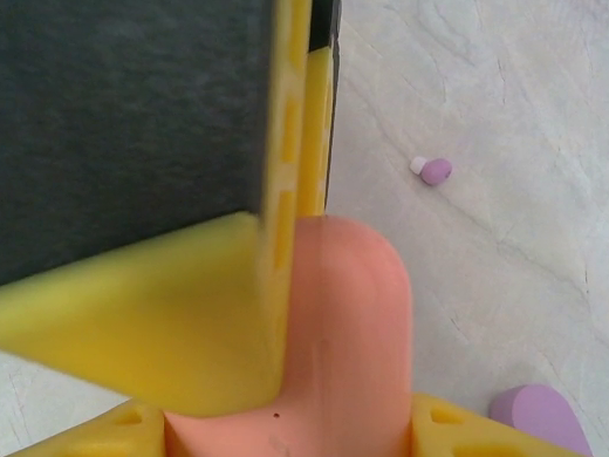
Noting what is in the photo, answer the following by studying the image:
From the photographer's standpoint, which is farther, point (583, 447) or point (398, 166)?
point (398, 166)

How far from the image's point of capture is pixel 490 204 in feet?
1.077

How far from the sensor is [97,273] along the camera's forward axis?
4.8cm

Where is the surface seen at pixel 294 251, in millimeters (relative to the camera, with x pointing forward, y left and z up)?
(71, 2, -4)

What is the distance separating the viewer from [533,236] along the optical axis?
32.7 centimetres

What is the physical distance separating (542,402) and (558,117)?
0.247 meters

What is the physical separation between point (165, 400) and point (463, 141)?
32.7cm

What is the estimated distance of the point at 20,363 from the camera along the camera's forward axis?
0.674 ft

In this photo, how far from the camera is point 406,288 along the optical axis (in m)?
0.074

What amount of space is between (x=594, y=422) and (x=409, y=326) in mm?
273

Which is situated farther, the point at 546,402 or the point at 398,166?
the point at 398,166

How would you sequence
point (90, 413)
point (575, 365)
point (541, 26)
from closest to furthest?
point (90, 413), point (575, 365), point (541, 26)

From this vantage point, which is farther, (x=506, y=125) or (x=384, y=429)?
(x=506, y=125)

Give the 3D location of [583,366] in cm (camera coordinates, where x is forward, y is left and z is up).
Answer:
(29.1, -17.5, -8.6)

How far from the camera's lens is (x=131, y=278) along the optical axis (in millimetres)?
48

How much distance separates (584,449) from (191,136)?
0.920 feet

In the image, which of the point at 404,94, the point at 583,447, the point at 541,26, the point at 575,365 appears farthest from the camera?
the point at 541,26

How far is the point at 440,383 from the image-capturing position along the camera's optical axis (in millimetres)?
260

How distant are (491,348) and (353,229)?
0.239 meters

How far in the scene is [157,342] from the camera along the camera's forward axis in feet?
0.179

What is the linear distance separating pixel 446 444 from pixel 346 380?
0.018 m

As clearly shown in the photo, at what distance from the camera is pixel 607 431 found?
10.82 inches

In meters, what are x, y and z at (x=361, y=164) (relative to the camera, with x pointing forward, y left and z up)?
(0.313, -0.038, 0.042)
